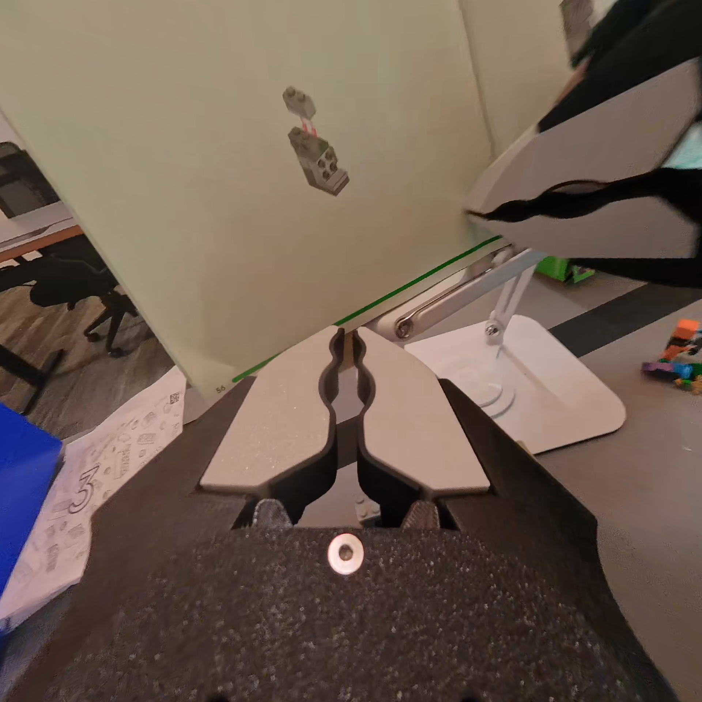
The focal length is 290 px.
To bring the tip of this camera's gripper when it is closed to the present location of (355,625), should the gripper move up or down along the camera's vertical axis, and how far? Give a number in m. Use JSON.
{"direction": "down", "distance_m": 0.048}

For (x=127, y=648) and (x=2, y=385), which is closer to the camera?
(x=127, y=648)

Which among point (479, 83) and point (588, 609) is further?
point (479, 83)

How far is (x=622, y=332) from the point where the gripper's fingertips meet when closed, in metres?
0.347

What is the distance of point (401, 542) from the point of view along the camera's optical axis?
5.1cm

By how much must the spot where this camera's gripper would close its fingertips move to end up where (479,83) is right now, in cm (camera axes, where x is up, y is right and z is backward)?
(12.5, 6.6, -0.4)

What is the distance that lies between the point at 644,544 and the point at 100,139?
0.371 m

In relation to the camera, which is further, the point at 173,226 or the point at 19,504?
the point at 19,504

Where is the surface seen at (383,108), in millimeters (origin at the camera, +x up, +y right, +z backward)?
(110, 15, -133)

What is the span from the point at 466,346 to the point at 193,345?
0.972 ft

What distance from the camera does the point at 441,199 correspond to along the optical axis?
0.153m

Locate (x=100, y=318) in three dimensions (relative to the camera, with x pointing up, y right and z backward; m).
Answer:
(0.207, -1.603, -1.886)

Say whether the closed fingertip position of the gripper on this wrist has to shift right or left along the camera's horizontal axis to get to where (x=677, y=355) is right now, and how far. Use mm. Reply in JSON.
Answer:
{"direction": "right", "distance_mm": 321}

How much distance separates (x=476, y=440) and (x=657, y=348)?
360 mm

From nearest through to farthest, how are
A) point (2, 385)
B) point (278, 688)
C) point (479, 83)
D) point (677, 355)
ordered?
point (278, 688)
point (479, 83)
point (677, 355)
point (2, 385)

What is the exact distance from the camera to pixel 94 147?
103 millimetres

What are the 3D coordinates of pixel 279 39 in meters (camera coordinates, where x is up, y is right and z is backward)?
(0.119, -0.027, -0.113)

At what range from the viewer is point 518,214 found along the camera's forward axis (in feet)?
0.462

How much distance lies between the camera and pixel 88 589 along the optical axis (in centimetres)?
4.7

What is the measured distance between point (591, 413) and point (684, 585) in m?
0.123

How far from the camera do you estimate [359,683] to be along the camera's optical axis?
3.7 cm

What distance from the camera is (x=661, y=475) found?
22.7 centimetres

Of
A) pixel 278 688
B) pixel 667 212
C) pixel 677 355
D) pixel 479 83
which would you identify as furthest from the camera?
pixel 677 355

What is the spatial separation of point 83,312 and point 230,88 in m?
3.105

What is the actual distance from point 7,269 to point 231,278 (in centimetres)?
175.0

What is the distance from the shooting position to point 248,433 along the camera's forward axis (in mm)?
75

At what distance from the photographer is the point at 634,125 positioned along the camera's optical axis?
9.1 cm
